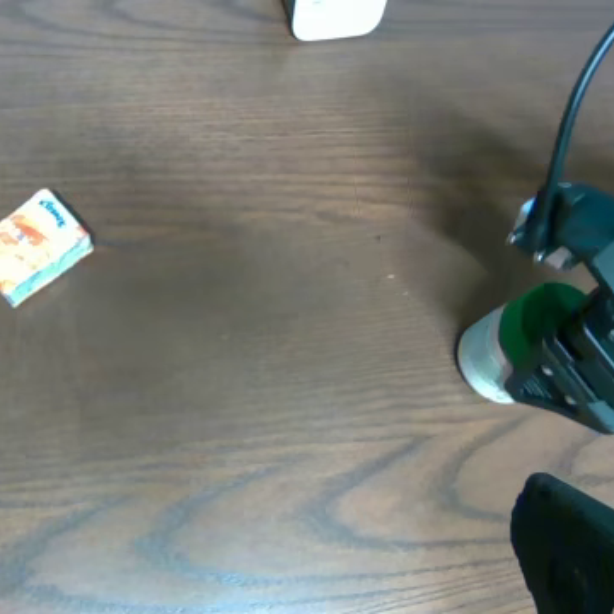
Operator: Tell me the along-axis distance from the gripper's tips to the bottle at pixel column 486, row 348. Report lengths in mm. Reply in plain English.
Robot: Roughly 268 millimeters ahead of the tips.
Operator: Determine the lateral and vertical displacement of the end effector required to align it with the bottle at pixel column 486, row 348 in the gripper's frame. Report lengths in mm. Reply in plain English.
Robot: Move the gripper 169 millimeters right and 126 millimeters down.
